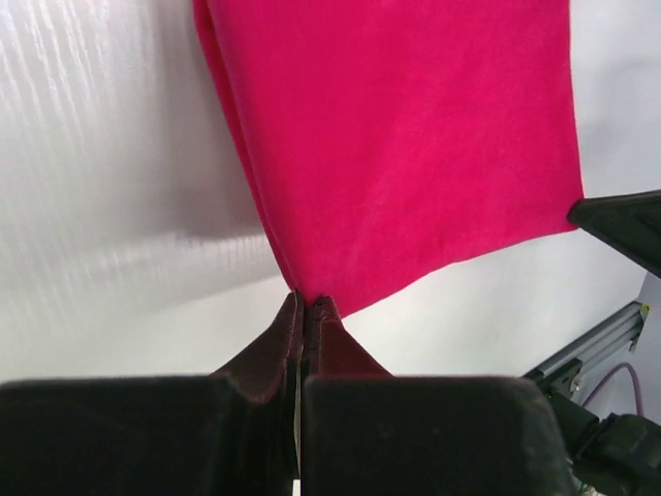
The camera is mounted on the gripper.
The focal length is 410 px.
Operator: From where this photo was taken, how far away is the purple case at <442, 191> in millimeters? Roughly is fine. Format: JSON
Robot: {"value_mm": null}
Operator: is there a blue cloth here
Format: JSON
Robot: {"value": false}
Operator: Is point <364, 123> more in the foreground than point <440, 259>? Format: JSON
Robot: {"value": true}
